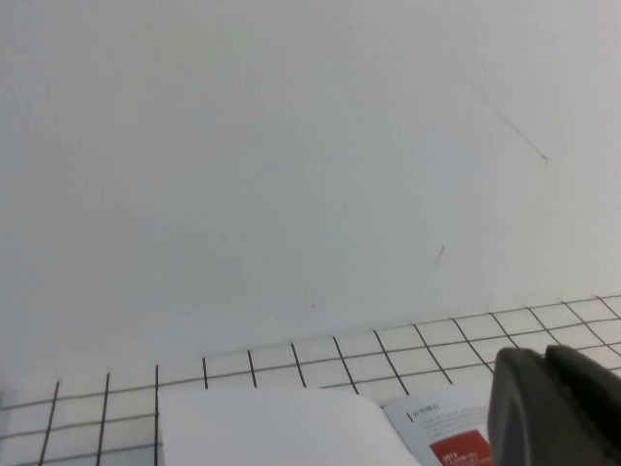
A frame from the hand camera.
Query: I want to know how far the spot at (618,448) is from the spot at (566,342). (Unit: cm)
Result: 65.1 cm
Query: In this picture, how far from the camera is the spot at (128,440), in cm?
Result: 53.7 cm
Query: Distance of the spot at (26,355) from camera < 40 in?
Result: yes
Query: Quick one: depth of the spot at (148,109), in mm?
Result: 489 mm
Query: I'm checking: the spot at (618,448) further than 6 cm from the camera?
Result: yes
